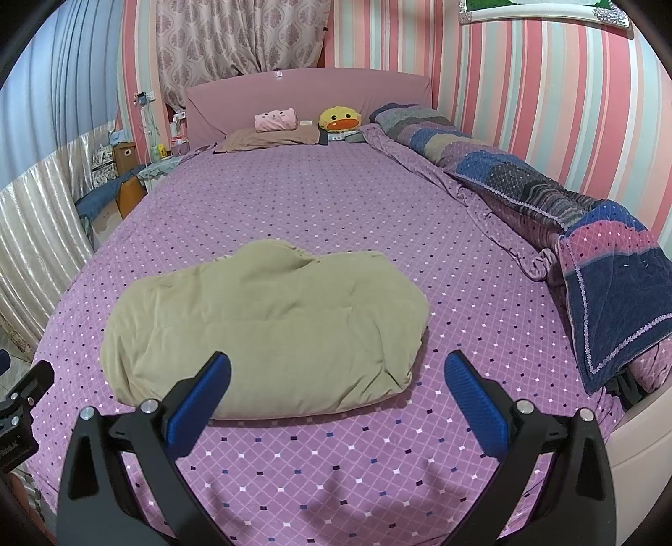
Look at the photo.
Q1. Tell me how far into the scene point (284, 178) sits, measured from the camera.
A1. approx. 1.02 meters

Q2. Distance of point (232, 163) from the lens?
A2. approx. 1.22 meters

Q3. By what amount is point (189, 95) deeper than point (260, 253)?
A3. approx. 1.02 meters

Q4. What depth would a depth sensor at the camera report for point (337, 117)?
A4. approx. 1.57 meters

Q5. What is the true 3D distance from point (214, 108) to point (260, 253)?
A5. approx. 1.86 meters

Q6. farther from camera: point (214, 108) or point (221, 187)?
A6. point (214, 108)

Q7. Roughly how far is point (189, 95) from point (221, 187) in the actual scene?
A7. approx. 1.29 meters

